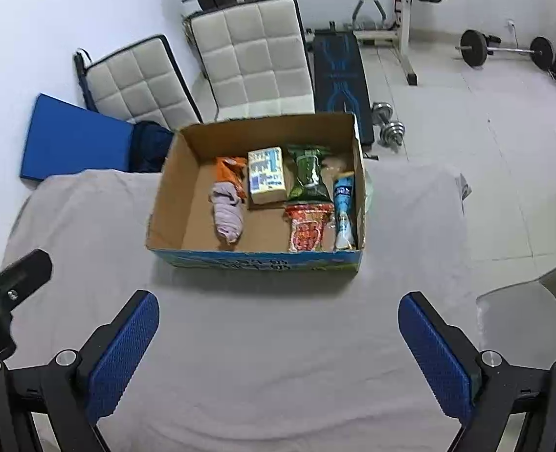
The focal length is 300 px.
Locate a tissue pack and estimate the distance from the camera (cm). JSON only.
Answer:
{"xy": [266, 175], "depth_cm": 59.9}

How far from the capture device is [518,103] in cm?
165.7

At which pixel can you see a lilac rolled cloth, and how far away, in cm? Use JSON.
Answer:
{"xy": [227, 214], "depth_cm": 58.4}

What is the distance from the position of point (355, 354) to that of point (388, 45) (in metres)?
2.684

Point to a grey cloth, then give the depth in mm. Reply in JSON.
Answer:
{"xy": [260, 347], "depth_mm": 496}

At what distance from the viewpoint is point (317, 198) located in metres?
0.577

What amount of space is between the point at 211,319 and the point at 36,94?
3.578 feet

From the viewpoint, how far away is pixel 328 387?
440 millimetres

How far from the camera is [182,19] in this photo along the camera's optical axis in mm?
1942

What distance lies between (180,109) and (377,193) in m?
1.026

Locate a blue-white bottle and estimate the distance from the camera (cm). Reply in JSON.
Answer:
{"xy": [344, 214], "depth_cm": 56.0}

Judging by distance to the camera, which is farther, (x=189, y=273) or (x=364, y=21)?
(x=364, y=21)

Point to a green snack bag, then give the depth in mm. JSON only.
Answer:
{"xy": [307, 173], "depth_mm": 581}

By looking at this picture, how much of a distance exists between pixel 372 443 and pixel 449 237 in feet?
1.333

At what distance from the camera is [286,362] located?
0.477 m

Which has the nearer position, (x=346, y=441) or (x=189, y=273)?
(x=346, y=441)

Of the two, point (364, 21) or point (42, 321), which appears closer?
point (42, 321)

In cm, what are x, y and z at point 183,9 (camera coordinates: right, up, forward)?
(-81.0, 180.6, 192.7)

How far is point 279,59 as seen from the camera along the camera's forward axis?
119.6 centimetres

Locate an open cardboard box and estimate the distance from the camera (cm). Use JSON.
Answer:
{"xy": [167, 200], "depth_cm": 57.3}

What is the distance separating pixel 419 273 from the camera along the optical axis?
50.6 cm

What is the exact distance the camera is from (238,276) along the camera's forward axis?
56.7 cm

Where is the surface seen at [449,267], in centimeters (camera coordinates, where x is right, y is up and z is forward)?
(32.4, -8.4, 49.8)
